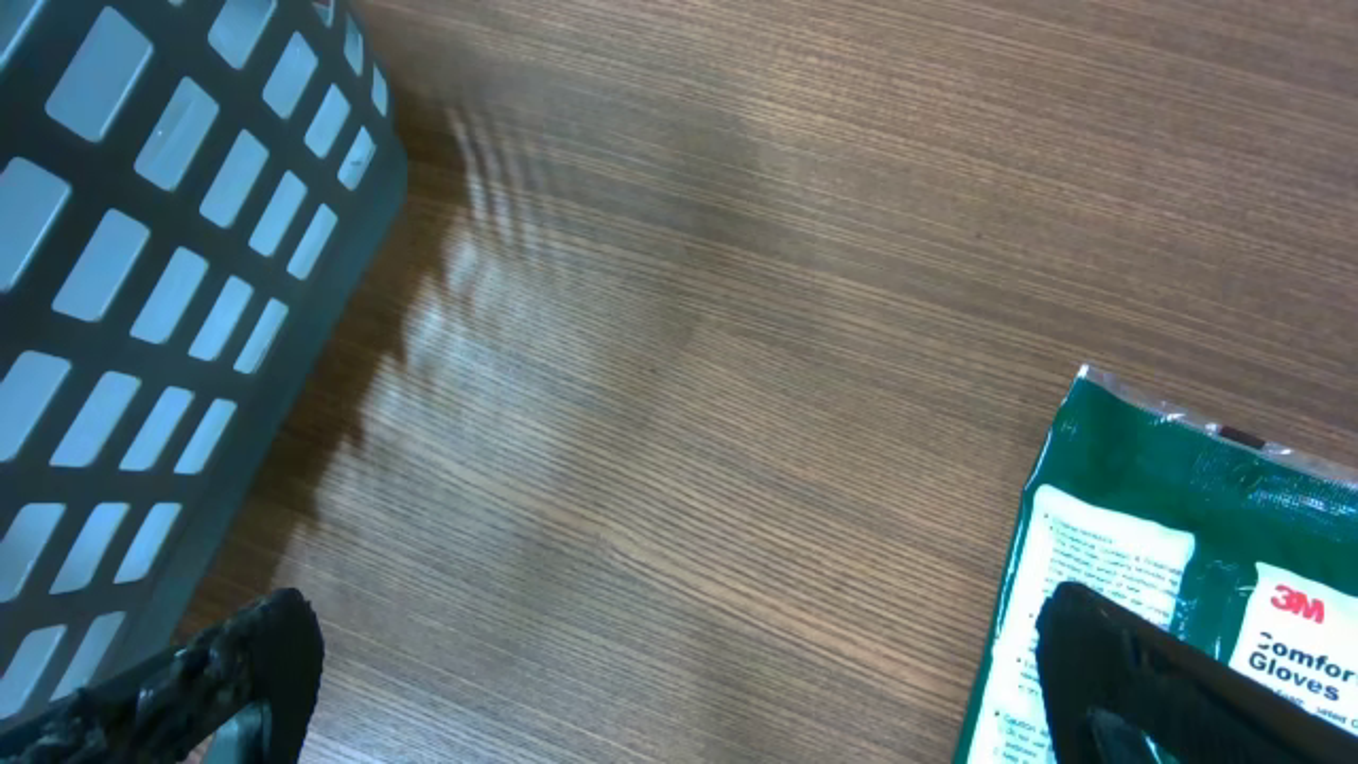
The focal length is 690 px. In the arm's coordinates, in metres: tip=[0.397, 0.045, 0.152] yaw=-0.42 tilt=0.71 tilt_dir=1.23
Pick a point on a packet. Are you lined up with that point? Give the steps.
Packet: at (1180, 516)
Where the gripper would land, going straight down: (708, 586)
Gap right in the image ≈ 0.163 m
Gap up in the image ≈ 0.025 m
Image right, in the arm's axes = (cos(yaw), sin(yaw)) = (cos(-0.42), sin(-0.42)) = (0.913, -0.408)
Image up, in the arm's axes = (-sin(yaw), cos(yaw)) = (0.408, 0.913)
Move = gap right × image right + gap up × image up = 0.163 × (0.913, -0.408) + 0.025 × (0.408, 0.913) = (0.159, -0.044) m
Target = tip + move = (0.397, 0.045) + (0.159, -0.044) = (0.556, 0.001) m
Length of the move = √(0.159² + (-0.044)²) = 0.165 m
Lined up (within 0.02 m)? 0.165 ≥ 0.02, so no
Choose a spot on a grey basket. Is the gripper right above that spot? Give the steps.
Grey basket: at (204, 158)
Where the gripper would land, going straight down: (708, 586)
Gap right in the image ≈ -0.130 m
Gap up in the image ≈ 0.110 m
Image right, in the arm's axes = (cos(yaw), sin(yaw)) = (cos(-0.42), sin(-0.42)) = (0.913, -0.408)
Image up, in the arm's axes = (-sin(yaw), cos(yaw)) = (0.408, 0.913)
Move = gap right × image right + gap up × image up = -0.130 × (0.913, -0.408) + 0.110 × (0.408, 0.913) = (-0.074, 0.153) m
Target = tip + move = (0.397, 0.045) + (-0.074, 0.153) = (0.323, 0.198) m
Length of the move = √((-0.074)² + 0.153²) = 0.170 m
Lined up (within 0.02 m)? 0.170 ≥ 0.02, so no
